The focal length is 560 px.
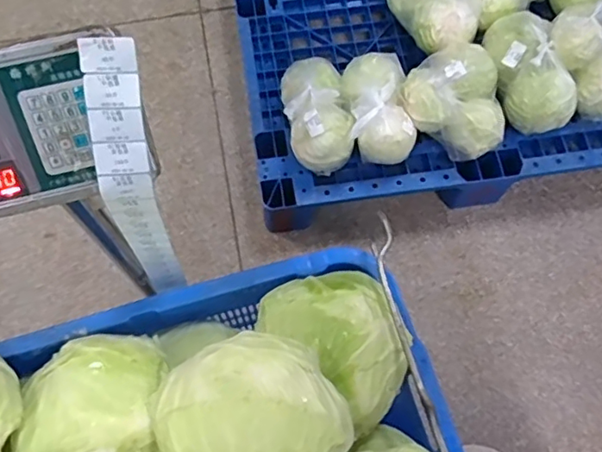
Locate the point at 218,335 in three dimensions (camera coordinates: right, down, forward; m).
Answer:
(-0.113, 0.151, 0.772)

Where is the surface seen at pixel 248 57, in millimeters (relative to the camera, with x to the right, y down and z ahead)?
(-121, -392, 1305)

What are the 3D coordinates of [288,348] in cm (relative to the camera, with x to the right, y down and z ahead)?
(-1.3, 12.5, 57.4)

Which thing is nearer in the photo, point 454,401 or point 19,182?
point 19,182

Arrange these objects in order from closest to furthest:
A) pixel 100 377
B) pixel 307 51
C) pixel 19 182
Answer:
1. pixel 19 182
2. pixel 100 377
3. pixel 307 51

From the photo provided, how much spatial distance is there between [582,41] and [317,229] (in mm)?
665

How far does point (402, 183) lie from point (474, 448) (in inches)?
21.33

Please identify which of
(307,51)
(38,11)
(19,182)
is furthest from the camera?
(38,11)

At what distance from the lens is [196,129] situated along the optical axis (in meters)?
1.400

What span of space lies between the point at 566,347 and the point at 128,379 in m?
0.947

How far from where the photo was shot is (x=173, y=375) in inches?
23.49

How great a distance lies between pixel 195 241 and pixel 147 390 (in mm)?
664

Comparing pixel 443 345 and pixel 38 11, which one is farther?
pixel 38 11

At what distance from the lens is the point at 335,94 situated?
1111mm

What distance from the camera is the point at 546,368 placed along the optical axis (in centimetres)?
117.9

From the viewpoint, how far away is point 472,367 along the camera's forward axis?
3.837 ft

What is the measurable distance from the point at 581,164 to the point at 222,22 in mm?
971

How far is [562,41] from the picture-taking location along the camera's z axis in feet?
3.657

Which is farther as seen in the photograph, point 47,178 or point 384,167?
point 384,167

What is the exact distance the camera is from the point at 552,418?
3.743 feet

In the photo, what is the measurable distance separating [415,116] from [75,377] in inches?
31.08

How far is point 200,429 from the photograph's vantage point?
548 millimetres

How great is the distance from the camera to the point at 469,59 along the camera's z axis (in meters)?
1.142
